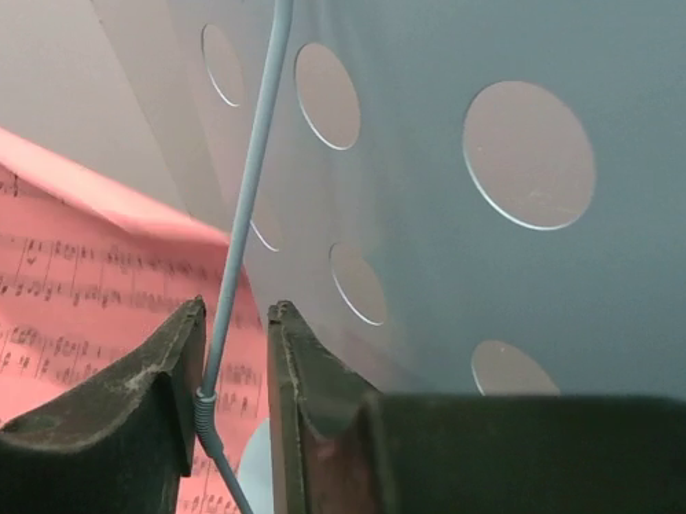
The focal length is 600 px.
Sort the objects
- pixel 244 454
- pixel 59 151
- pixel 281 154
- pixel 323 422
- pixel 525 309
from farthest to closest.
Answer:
pixel 59 151 → pixel 244 454 → pixel 281 154 → pixel 525 309 → pixel 323 422

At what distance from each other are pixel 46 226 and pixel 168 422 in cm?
25.0

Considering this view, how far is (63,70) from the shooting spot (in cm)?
66.2

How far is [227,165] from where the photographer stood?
0.563 feet

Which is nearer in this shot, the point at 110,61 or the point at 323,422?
the point at 323,422

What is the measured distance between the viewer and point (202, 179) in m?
0.794

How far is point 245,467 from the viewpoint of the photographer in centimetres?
20.7

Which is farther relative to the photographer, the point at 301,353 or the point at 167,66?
the point at 167,66

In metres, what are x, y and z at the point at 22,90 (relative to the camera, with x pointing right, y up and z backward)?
(-0.361, 0.189, -0.627)

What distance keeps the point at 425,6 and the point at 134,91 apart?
29.45 inches

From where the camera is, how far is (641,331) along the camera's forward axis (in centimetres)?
7.9

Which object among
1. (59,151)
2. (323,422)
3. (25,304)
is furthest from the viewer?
(59,151)

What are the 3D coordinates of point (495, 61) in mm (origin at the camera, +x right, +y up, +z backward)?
(19, 24, -76)

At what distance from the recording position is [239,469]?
0.207 meters

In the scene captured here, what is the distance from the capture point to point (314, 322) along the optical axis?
170mm

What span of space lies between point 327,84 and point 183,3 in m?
0.060

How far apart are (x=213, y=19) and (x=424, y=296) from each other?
7.9cm

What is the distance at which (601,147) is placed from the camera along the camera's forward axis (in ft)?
0.231

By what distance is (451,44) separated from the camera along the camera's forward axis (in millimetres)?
81

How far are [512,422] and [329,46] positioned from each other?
0.082 metres

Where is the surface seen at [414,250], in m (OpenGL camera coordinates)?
(0.013, 0.001, -0.111)

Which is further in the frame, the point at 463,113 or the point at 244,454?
the point at 244,454

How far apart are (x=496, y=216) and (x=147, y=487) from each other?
0.207 feet
